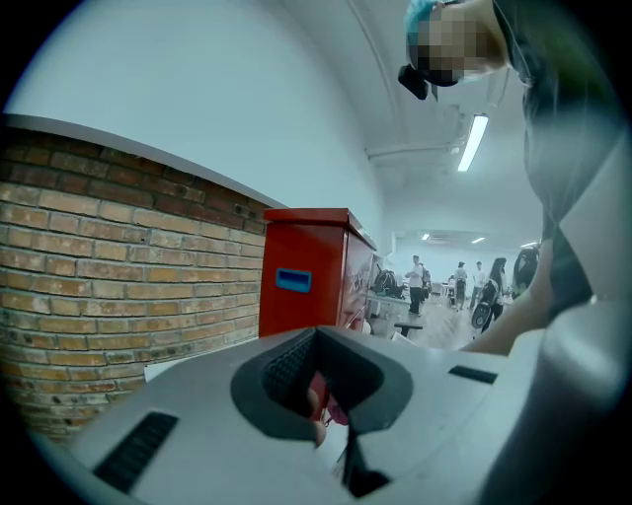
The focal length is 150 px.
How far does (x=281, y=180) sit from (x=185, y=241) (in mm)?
466

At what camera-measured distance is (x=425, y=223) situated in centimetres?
289.9

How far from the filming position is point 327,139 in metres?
0.946

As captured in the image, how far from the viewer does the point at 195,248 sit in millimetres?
459

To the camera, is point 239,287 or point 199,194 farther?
point 239,287

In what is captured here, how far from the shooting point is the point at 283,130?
0.592 meters

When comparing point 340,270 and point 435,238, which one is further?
point 435,238

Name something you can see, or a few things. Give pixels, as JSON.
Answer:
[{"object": "distant people", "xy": [415, 281]}]

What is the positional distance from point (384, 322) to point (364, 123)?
3.758m

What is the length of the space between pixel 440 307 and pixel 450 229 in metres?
2.418

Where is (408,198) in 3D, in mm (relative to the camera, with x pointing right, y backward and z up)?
(2193, -3043, 1287)

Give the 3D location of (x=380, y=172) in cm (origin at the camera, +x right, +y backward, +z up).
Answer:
(133.4, -265.2, 165.2)

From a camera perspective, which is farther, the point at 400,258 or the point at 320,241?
the point at 400,258

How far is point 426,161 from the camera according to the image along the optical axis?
2037 mm

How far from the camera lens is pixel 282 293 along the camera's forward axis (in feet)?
0.917

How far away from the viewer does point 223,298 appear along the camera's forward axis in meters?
0.561

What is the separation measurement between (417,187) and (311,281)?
12.853ft

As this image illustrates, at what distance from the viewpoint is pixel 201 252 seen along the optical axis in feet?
1.584
